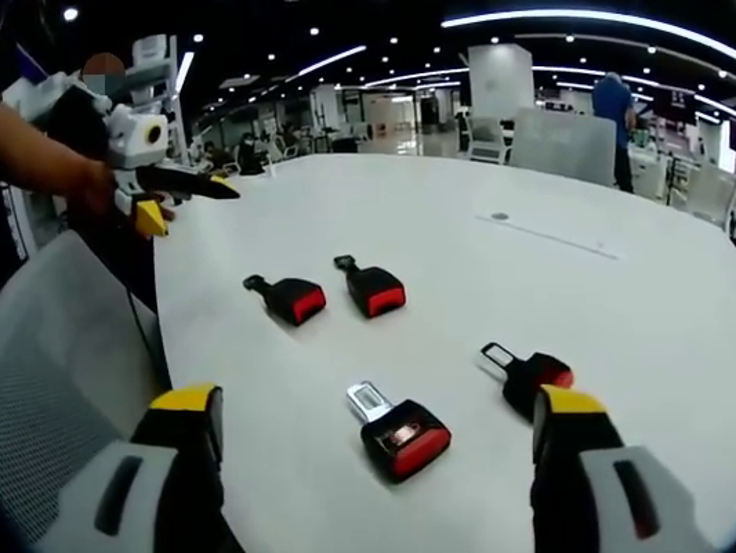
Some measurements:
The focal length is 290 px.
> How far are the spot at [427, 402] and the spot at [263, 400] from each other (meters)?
0.141 meters or so.
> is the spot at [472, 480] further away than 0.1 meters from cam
Yes.
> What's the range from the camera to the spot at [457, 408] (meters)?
I'd estimate 0.208 meters.
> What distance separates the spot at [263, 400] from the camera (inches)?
About 9.1 inches.
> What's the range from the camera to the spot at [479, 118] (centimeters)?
Maybe 261.6 centimeters.
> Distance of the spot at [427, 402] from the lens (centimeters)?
Close to 21.7 centimeters.
